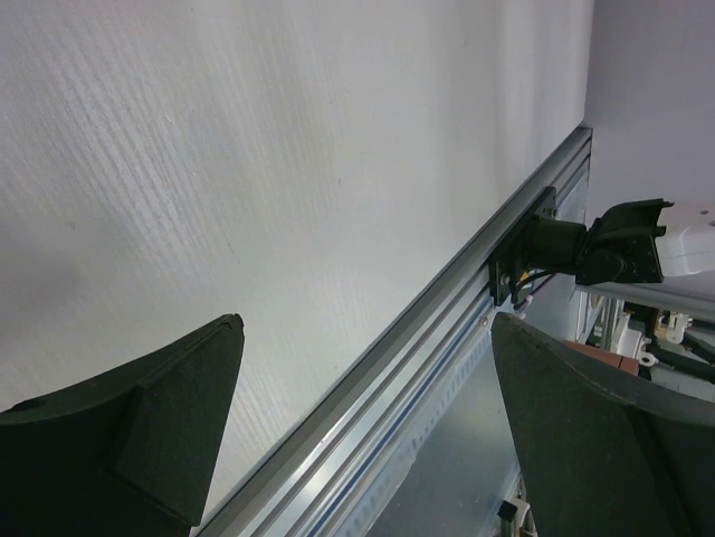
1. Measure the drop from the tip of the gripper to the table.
approximately 88 millimeters
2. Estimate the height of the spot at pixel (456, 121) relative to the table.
approximately 0 millimeters
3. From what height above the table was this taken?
approximately 172 millimeters
